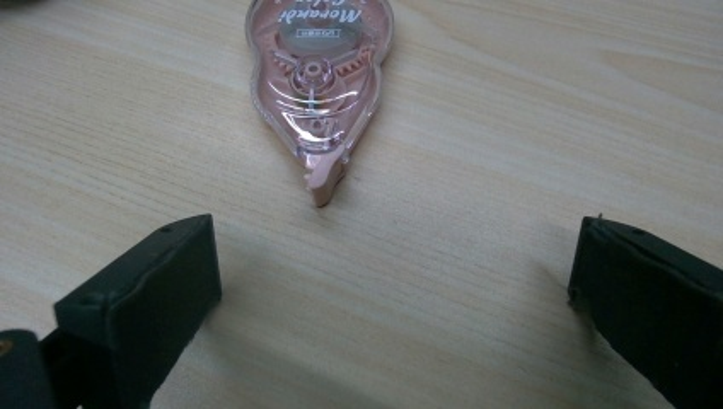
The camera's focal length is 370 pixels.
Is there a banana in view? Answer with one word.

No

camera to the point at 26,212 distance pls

0.111 m.

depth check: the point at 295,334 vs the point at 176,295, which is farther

The point at 295,334.

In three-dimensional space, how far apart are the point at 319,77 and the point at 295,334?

0.079 m.

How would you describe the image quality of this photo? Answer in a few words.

slightly blurry and grainy

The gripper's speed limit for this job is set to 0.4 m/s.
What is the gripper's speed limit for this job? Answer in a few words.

0.4 m/s

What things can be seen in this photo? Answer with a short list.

correction tape dispenser, two dark gripper fingers, wooden surface

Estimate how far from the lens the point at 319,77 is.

0.120 m.

